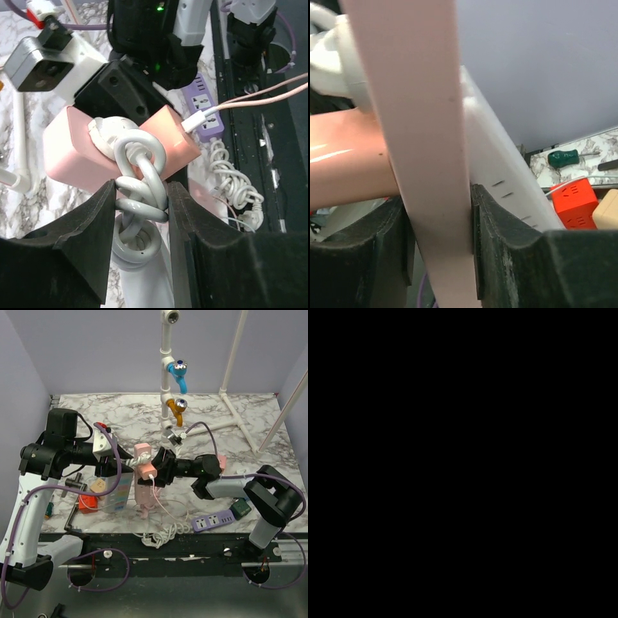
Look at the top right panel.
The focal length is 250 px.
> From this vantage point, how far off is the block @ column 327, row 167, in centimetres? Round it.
11cm.
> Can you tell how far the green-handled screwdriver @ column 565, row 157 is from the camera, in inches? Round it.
20in.
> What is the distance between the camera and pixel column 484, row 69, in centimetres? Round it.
60cm.
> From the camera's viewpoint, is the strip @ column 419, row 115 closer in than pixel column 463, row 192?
Yes.
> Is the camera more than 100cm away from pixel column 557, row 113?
No.
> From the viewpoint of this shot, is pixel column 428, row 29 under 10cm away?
Yes.
